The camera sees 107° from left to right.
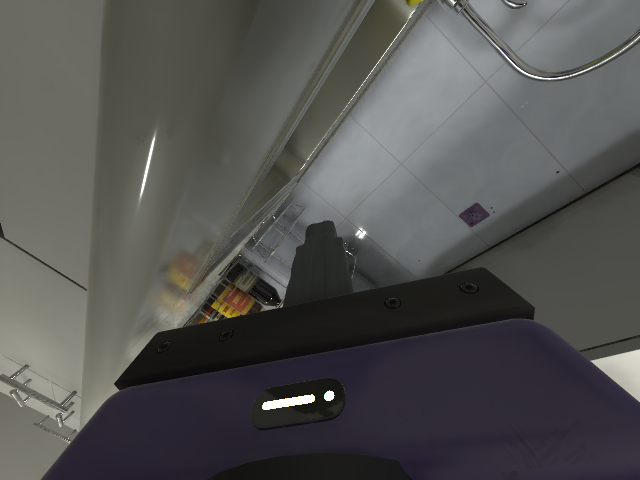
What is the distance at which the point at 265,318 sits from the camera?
0.074 m

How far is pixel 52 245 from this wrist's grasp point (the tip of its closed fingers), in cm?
28.8

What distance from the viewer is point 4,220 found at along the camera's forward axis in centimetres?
24.4

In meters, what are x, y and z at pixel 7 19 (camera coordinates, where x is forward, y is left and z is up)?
(0.129, 0.170, 0.120)

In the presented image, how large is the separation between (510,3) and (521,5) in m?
0.017

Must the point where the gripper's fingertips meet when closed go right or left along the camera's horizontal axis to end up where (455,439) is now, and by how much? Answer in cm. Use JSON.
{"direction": "right", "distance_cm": 1.8}

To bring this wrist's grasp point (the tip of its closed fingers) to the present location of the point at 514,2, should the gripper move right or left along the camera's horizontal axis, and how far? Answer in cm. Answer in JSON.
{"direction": "right", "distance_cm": 31.4}

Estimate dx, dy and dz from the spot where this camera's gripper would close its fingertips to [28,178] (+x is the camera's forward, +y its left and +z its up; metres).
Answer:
(0.011, 0.246, 0.048)

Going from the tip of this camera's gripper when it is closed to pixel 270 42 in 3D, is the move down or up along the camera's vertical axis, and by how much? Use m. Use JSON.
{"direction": "up", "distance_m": 0.072}

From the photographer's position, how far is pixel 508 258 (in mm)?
660

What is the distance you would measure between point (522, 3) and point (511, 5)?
15 millimetres

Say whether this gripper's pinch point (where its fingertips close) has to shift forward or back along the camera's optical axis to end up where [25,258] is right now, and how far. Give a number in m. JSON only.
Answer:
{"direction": "forward", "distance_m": 0.092}

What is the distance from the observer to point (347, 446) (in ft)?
0.126

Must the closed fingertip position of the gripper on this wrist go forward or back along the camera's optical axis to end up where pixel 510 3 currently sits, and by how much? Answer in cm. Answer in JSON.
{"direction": "forward", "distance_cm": 20.0}

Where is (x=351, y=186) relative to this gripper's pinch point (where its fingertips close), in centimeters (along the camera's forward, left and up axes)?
(55.6, -9.6, 16.5)

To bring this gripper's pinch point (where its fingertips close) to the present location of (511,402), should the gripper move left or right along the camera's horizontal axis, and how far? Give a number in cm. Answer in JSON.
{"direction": "right", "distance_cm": 2.8}

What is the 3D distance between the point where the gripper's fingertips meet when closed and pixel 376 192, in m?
0.590

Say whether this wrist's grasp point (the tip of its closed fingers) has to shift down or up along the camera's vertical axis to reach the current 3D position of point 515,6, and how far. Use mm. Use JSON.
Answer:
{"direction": "up", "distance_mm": 379}

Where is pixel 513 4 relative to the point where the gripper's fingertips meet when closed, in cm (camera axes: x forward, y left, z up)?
(20.0, -31.3, 38.1)
